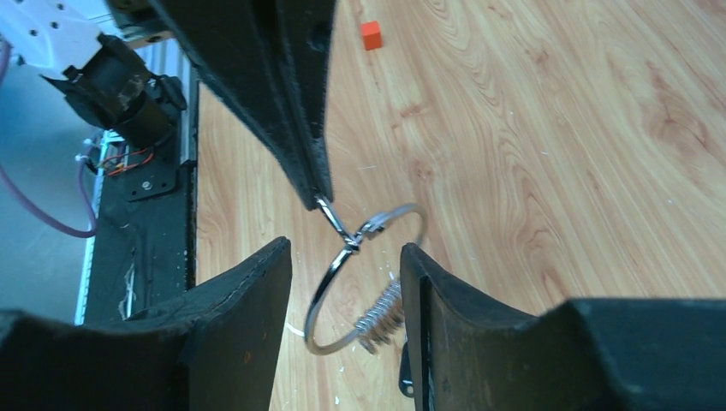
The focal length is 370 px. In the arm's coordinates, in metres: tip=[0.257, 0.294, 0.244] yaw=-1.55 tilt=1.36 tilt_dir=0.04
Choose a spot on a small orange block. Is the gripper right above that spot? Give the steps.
Small orange block: at (371, 36)
Where the gripper would land: (381, 330)
Offset right in the image ~ 0.000 m
Offset up in the image ~ 0.383 m
Image right, in the arm's axes = (cos(yaw), sin(yaw)) = (cos(-1.55), sin(-1.55)) = (0.021, -1.000)
Image up, in the arm's axes = (-sin(yaw), cos(yaw)) = (1.000, 0.021)
Move = offset right * image right + offset up * image up = 0.000 * (0.021, -1.000) + 0.383 * (1.000, 0.021) = (0.383, 0.008) m
Target = tip + move = (0.257, 0.294) + (0.383, 0.008) = (0.640, 0.302) m
Length of the move = sqrt(0.383**2 + 0.008**2) = 0.383 m
Lined up (within 0.02 m)? 0.383 >= 0.02, so no
